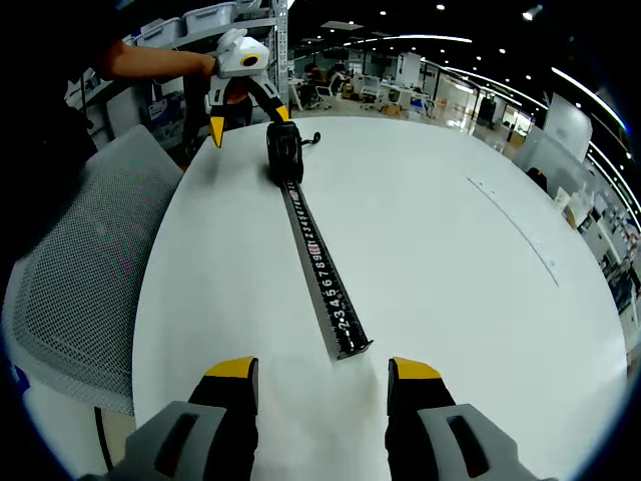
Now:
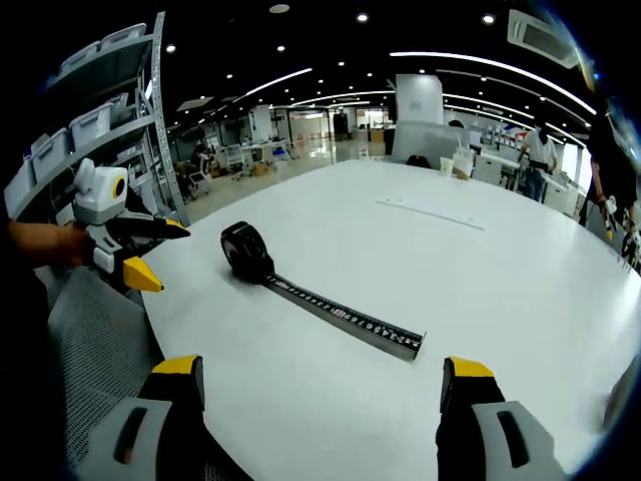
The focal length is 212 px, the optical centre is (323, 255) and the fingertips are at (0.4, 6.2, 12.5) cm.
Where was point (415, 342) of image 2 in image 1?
[354, 343]
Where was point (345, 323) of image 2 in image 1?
[308, 263]
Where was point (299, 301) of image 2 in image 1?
[293, 215]
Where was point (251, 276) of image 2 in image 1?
[275, 175]
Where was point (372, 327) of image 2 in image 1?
[328, 285]
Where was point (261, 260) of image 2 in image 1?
[291, 163]
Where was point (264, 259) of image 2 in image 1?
[295, 164]
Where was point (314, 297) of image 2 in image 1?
[309, 221]
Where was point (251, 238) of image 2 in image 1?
[288, 139]
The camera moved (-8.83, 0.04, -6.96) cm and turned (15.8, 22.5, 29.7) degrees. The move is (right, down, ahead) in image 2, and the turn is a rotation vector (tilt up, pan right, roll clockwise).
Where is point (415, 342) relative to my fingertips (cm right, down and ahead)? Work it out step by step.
Same point in image 1: (354, 343)
Lens distortion: too large to triangulate
Estimated depth ≈ 19.4 cm
Right of the camera ≈ 9.6 cm
Down from the camera ≈ 9.1 cm
Offset = (right, down, depth) - fingertips = (9.6, 9.1, 19.4) - (0.4, 6.2, 12.5) = (9.2, 2.9, 6.9) cm
Between the fingers? no
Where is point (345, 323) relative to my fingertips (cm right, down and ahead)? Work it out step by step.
Same point in image 1: (308, 263)
Lens distortion: small
With the camera's turn undone = (308, 263) rotated by (-15.8, -22.5, -29.7) degrees = (241, 357)
Parallax in x = 241 - 345 = -104 px
Pixels from centre = 241 - 323 = -82 px
Depth = (focal length × move right - pixels from centre × move ahead) / parallax = (212 × (-8.83) - (-82) × (-6.96)) / (-104) = (-1871.96 - 570.72) / (-104) = -2442.68 / (-104) = 23.5 cm
Right of the camera ≈ 2.5 cm
Down from the camera ≈ 7.8 cm
Offset = (right, down, depth) - fingertips = (2.5, 7.8, 23.5) - (0.4, 6.2, 12.5) = (2.1, 1.6, 11.0) cm
Between the fingers? no
